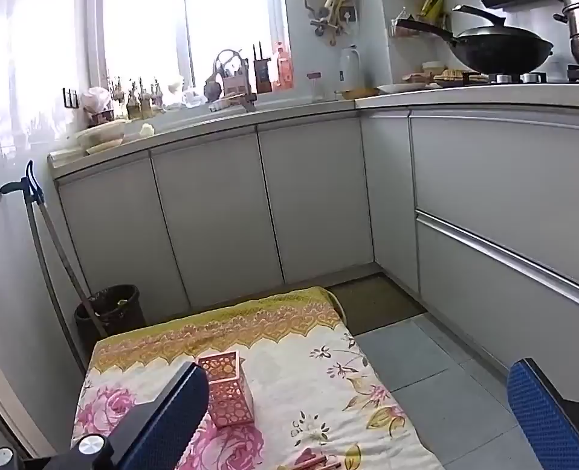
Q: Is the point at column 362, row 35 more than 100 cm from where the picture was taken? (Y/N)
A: Y
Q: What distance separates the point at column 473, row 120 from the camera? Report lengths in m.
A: Maybe 0.762 m.
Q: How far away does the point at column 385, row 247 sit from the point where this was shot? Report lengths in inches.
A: I'd say 57.9 in.
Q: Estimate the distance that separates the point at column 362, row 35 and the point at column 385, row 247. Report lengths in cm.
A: I get 117.3 cm.
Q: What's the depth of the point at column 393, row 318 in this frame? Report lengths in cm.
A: The camera is 131.3 cm from the point at column 393, row 318.
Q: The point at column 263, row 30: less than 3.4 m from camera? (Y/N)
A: Y
